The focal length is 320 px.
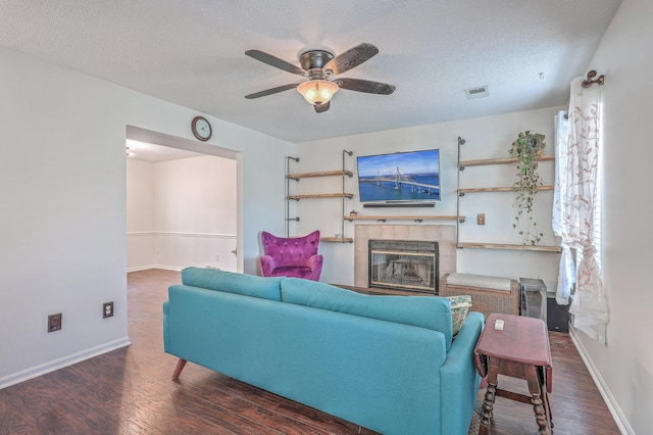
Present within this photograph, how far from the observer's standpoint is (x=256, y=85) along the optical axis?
2.97 meters

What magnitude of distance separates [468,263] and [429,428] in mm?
3099

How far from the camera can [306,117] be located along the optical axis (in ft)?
13.1

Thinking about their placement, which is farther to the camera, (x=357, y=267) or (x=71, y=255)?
(x=357, y=267)

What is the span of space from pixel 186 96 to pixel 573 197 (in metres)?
3.56

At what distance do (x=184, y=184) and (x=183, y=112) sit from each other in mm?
3560

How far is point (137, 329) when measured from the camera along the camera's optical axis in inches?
131

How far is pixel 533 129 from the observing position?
148 inches

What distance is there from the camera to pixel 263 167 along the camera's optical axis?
4816 millimetres

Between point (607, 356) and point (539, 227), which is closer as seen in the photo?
point (607, 356)

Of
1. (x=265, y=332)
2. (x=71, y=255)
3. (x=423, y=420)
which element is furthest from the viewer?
(x=71, y=255)

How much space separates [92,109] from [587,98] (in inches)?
155

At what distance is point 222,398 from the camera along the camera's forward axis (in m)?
2.06

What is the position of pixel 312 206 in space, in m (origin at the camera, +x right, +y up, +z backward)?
(-0.23, 0.18, -5.29)

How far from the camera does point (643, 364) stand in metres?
1.52

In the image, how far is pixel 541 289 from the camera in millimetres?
3324

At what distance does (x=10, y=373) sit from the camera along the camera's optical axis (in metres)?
2.31

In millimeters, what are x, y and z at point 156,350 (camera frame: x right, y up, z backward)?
(-1507, -1182, -2816)

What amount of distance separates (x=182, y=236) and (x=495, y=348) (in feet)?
21.6

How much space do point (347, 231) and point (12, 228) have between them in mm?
3755

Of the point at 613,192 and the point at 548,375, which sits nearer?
the point at 548,375

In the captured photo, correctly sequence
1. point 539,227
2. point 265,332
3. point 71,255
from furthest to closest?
point 539,227 → point 71,255 → point 265,332

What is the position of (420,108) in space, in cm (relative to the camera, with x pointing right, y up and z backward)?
(109, 126, -368)
